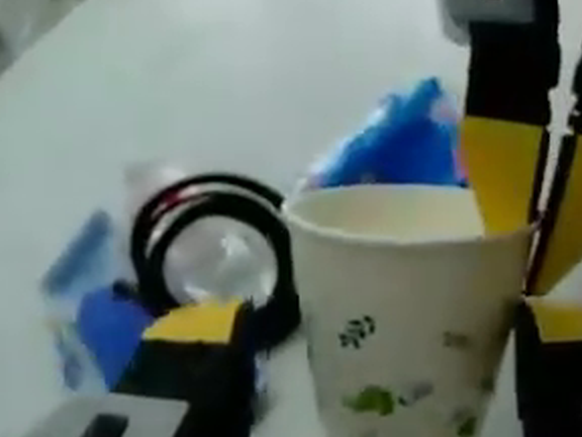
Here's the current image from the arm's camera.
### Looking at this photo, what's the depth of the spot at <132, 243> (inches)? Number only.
9.4

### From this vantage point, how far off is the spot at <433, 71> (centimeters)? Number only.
33.6

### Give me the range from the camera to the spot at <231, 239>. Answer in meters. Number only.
0.310

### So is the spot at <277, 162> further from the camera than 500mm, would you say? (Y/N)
N

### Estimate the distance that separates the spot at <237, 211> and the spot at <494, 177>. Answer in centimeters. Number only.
18.1

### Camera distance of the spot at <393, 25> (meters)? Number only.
0.394

